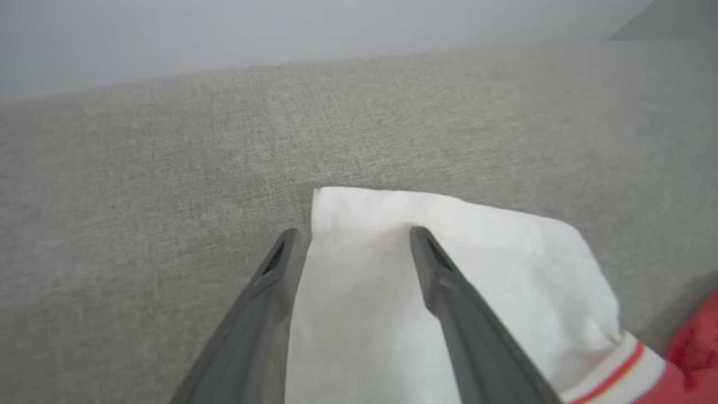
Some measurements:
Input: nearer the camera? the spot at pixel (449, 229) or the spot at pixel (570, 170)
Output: The spot at pixel (449, 229).
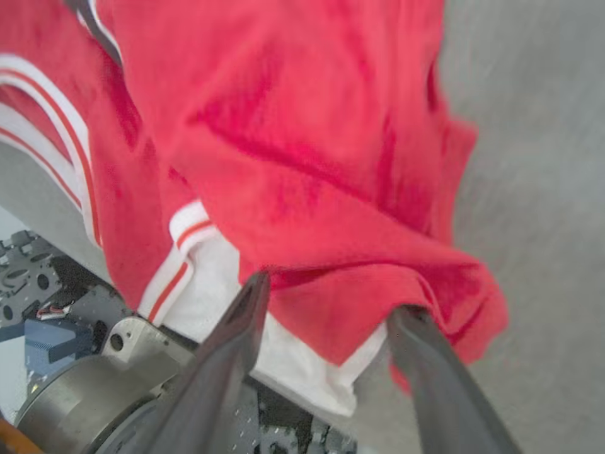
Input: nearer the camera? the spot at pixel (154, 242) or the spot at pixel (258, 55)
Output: The spot at pixel (258, 55).
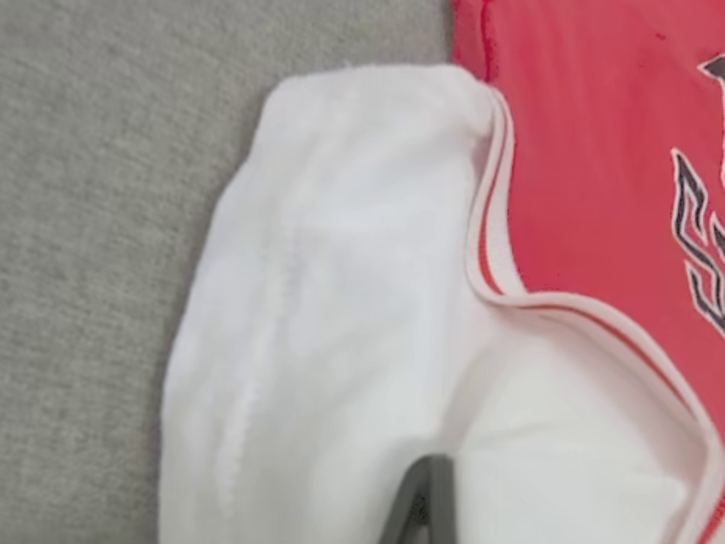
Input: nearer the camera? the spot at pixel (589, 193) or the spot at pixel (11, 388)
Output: The spot at pixel (11, 388).
